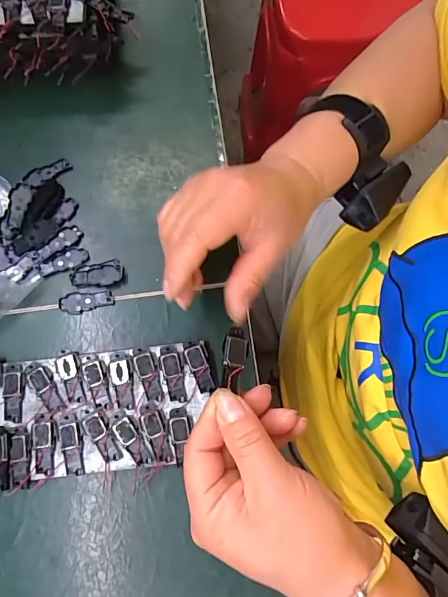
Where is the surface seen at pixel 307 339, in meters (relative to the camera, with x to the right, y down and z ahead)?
(0.081, 0.040, 0.398)

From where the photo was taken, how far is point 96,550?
262 mm

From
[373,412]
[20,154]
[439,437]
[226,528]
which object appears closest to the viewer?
[226,528]

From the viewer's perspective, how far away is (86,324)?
0.302 meters

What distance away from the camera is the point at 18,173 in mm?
334

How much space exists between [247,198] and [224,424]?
0.126 m

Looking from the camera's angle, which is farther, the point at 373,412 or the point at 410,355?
the point at 373,412

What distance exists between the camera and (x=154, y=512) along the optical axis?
26.4cm

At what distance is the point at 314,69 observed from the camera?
0.796 metres

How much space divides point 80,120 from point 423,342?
32.0 cm

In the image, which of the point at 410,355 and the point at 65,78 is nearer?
the point at 410,355

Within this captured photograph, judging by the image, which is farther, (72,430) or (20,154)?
(20,154)

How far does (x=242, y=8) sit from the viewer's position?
4.344 ft

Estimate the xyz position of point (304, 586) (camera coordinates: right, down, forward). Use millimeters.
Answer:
(38, 135, 191)

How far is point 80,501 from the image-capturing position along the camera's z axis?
0.270 metres

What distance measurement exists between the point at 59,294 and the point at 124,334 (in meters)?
0.060

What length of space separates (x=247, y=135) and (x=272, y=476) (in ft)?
3.302

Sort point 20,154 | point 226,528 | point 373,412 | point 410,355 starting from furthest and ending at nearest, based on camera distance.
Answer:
point 20,154 → point 373,412 → point 410,355 → point 226,528

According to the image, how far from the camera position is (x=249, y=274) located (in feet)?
0.821

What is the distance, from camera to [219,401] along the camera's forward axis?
0.220 metres

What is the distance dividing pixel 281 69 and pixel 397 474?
2.569ft

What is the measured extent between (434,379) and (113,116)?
32.2cm

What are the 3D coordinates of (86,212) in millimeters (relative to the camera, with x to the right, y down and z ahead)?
(-110, -69, 327)
